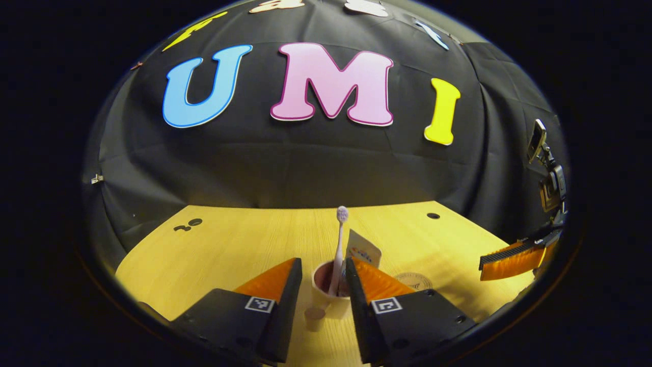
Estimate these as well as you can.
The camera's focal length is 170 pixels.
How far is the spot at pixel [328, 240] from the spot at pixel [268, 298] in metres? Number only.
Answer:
0.324
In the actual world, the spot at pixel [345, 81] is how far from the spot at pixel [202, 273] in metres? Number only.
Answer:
0.624
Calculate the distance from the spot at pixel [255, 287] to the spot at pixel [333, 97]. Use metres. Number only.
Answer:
0.448
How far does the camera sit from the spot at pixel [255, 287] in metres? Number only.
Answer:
0.082
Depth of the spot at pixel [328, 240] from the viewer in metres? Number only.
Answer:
0.384
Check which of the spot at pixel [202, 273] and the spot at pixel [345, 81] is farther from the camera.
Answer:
spot at pixel [345, 81]
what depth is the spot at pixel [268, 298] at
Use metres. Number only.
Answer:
0.072
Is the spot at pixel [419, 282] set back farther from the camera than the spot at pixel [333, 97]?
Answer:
No.
